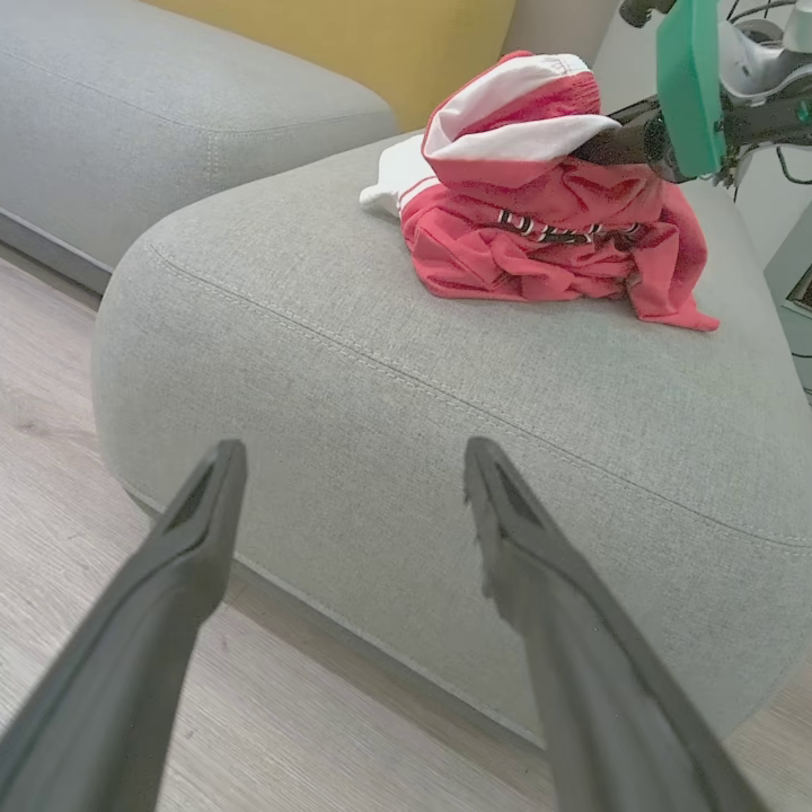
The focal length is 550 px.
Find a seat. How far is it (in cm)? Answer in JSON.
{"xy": [442, 429], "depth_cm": 33.8}
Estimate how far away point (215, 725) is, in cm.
46.8
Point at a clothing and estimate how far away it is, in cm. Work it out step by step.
Pixel: (543, 203)
Edges: (546, 302), (578, 58)
Span in pixels = √((578 - 546)² + (302 - 58)²) = 246 px
Actual span ≈ 15.3 cm
Depth = focal length · actual span / span in pixels = 550 · 15.3 / 246 = 34.2 cm
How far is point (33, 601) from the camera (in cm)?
51.4
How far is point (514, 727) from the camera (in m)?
0.41
